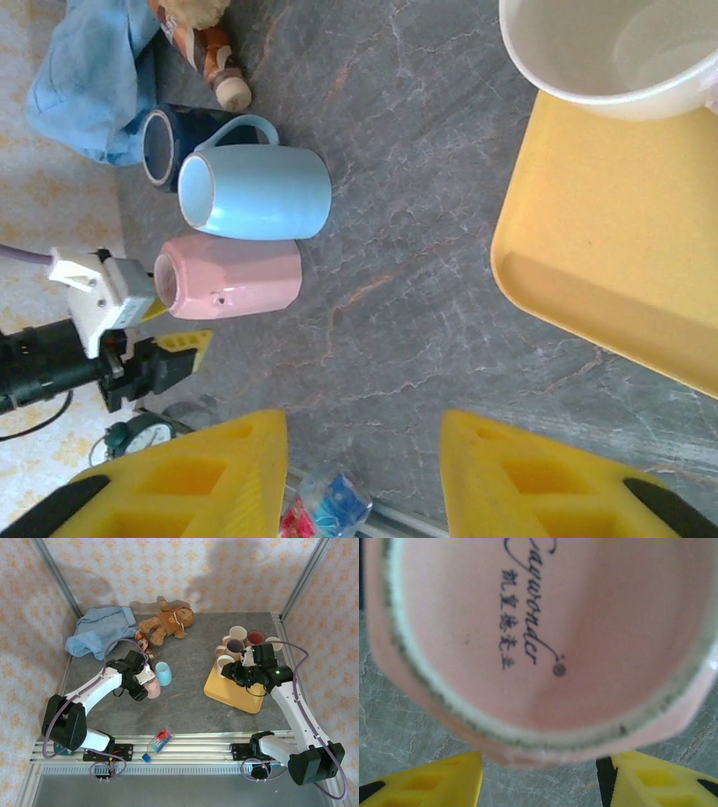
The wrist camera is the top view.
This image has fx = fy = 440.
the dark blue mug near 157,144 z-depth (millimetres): 412
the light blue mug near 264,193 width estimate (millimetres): 120
